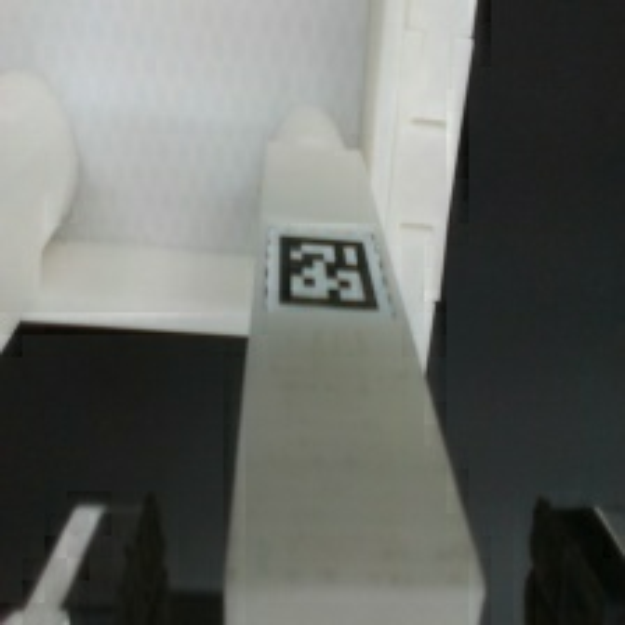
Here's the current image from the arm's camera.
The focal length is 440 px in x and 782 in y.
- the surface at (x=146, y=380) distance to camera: 0.194 meters.
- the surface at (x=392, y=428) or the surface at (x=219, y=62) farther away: The surface at (x=219, y=62).
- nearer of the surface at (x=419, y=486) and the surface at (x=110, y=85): The surface at (x=419, y=486).
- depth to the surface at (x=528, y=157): 0.175 meters.
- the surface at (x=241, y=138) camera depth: 0.166 meters.
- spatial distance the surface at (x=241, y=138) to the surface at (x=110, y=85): 0.047 meters.
